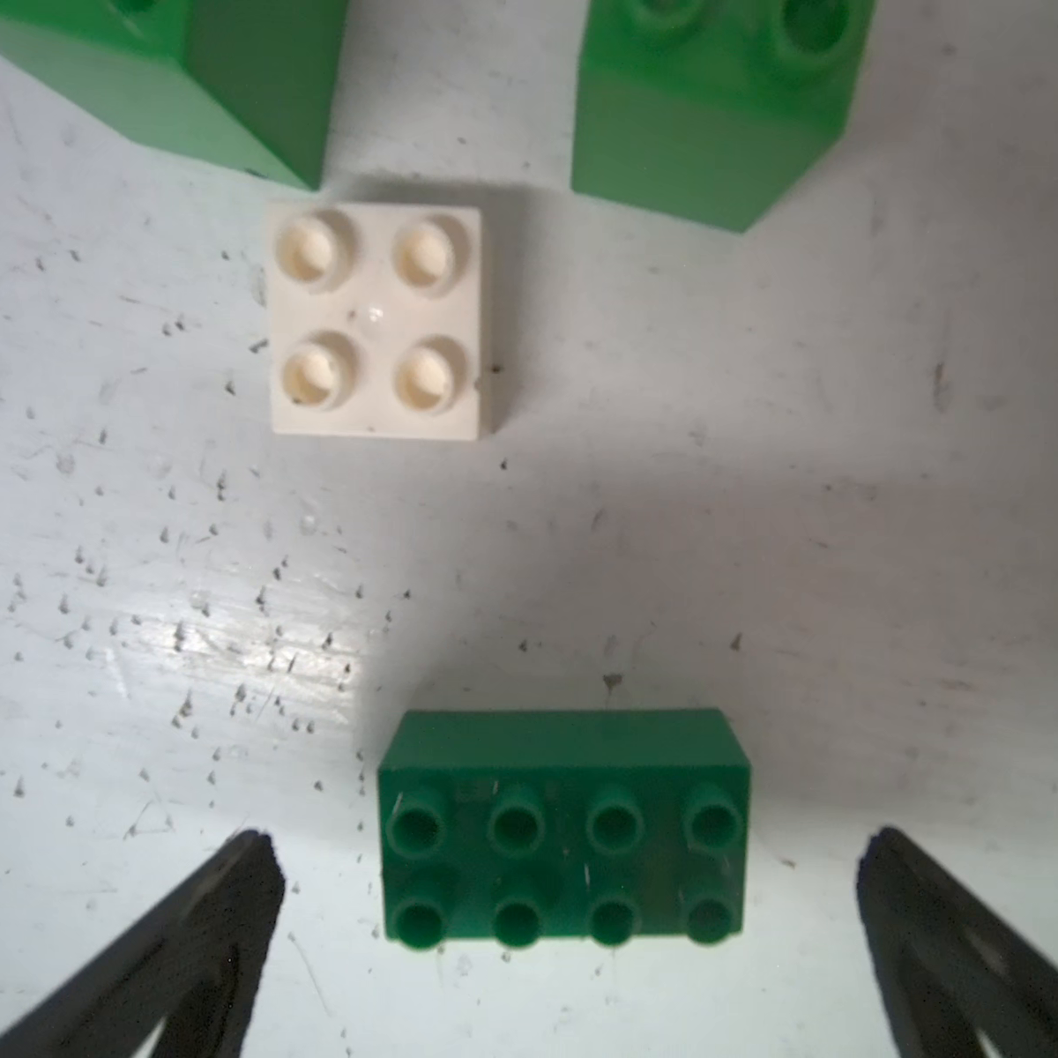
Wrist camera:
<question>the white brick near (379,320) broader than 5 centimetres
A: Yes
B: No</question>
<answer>B</answer>
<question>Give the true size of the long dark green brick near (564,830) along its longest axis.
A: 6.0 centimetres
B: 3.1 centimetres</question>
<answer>A</answer>
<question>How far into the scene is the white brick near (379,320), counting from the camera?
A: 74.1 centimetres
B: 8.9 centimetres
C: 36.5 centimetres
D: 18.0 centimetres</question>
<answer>B</answer>
